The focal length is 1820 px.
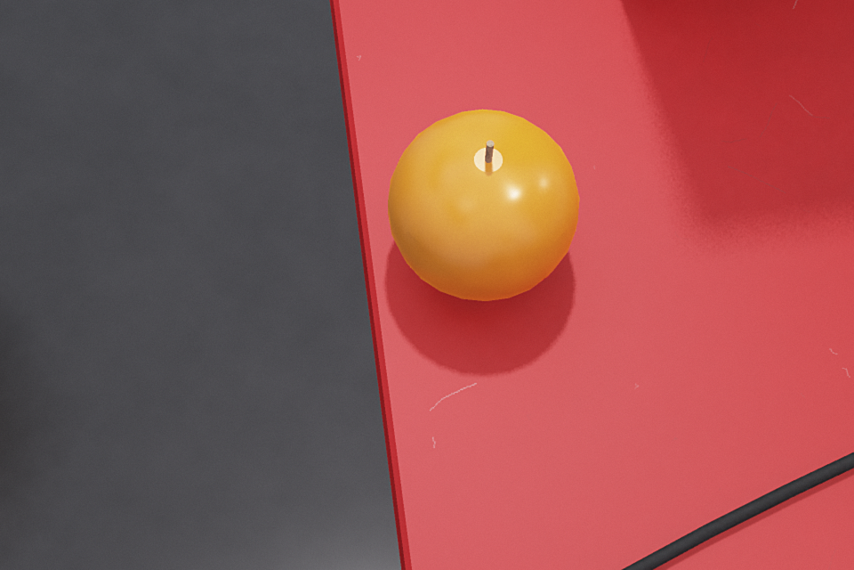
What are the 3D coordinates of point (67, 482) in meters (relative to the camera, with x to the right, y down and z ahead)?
(-0.282, 0.154, 1.423)

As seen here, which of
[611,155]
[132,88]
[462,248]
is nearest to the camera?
[462,248]

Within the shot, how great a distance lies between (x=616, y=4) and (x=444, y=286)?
0.508 feet

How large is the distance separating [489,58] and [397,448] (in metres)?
0.16

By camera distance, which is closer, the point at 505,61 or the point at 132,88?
the point at 505,61

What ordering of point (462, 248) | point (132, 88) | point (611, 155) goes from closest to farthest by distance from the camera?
1. point (462, 248)
2. point (611, 155)
3. point (132, 88)

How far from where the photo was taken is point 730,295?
2.114 feet

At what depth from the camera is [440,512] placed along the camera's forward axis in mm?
604

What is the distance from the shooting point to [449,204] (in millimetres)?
594

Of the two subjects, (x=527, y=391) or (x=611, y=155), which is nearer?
(x=527, y=391)

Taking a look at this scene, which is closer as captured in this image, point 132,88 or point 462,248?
point 462,248

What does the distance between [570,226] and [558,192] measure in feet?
0.05

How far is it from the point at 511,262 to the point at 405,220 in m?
0.04

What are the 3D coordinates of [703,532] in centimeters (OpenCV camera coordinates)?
(9.1, 8.1, 59.9)

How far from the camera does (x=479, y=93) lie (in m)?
0.68

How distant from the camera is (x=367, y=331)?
149.0 cm

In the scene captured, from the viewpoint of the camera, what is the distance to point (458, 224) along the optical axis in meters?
0.59

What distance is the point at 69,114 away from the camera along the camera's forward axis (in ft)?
5.17

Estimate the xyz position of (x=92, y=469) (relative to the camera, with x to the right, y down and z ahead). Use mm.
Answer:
(-263, 145, 1428)

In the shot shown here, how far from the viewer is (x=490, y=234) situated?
59.3cm

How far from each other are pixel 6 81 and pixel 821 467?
1125mm

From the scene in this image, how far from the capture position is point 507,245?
0.59m

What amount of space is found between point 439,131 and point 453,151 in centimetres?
1.3
